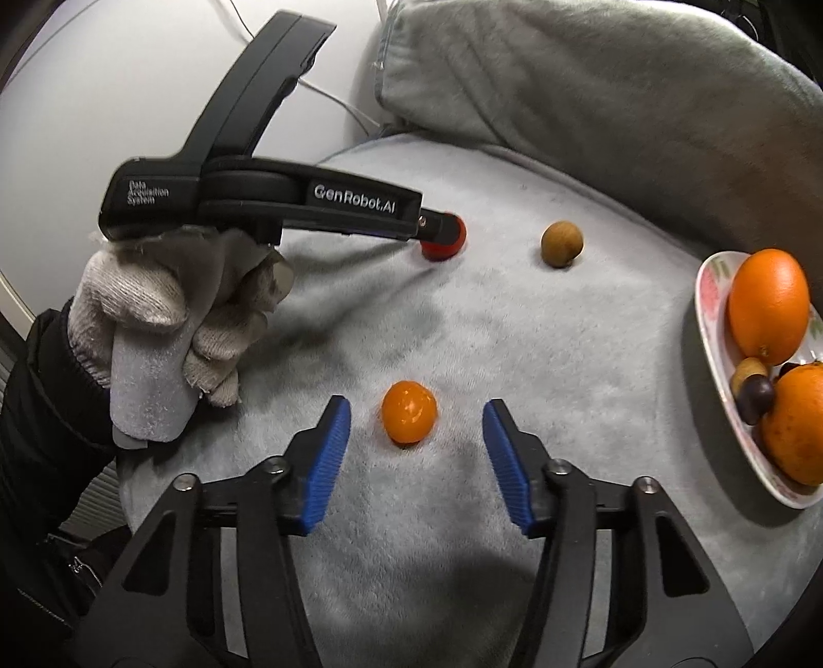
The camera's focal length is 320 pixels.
Operator: Measuring how far the brown round fruit located at [561, 244] is from the small orange fruit located at [410, 407], with the tape's end hooked on the brown round fruit located at [561, 244], which way does the tape run across the photo: left or right?
(A) right
(B) left
Robot: (B) left
Operator: If you index the photo as a matrix with rows counted from the top, does the brown round fruit located at [561, 244] sit in an earlier row than the small orange fruit located at [410, 407]?
(A) no
(B) yes
Robot: (B) yes
Operator: In a coordinate system for this image where y increases upward, would the brown round fruit located at [561, 244] get a lower y value than the small orange fruit located at [410, 407]?
(A) no
(B) yes
Robot: (A) no
Operator: From the camera's spot, on which side of the small orange fruit located at [410, 407] should I tell someone to look for the brown round fruit located at [561, 244], left or right?
(A) right
(B) left
Robot: (A) right
